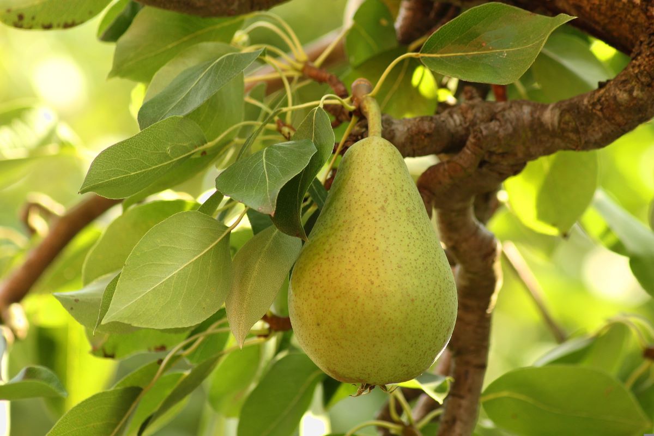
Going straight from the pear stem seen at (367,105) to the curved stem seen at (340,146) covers two centimetres.
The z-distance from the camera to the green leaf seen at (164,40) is fifty-two centimetres.
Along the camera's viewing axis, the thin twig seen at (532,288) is seventy-one centimetres out.
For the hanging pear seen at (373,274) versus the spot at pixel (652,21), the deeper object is the spot at pixel (652,21).
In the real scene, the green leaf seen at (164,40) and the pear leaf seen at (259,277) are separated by seventeen centimetres, point to point.
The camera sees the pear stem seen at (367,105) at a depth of forty-four centimetres.
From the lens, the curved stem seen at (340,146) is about forty-five centimetres away.
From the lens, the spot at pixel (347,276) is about thirty-eight centimetres away.
